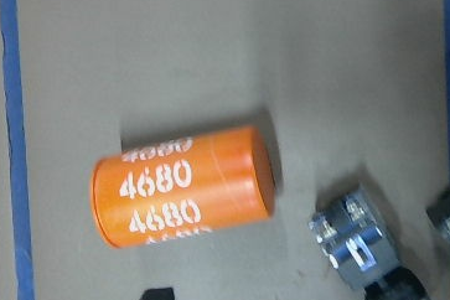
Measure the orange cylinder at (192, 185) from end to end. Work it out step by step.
True size ~ 8.4 cm
Opposite edges: (92, 207), (270, 169)
Size in pixels = sqrt((270 - 92)**2 + (207 - 169)**2) = 182 px
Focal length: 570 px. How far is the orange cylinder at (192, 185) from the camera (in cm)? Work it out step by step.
Distance from the camera = focal length * true size / size in pixels = 570 * 8.4 / 182 = 26.3 cm
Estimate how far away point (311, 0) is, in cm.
29.7
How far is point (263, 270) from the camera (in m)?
0.31
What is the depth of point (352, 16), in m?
0.30
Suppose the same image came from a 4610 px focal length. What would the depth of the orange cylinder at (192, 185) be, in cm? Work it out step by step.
Distance from the camera = focal length * true size / size in pixels = 4610 * 8.4 / 182 = 212.8 cm
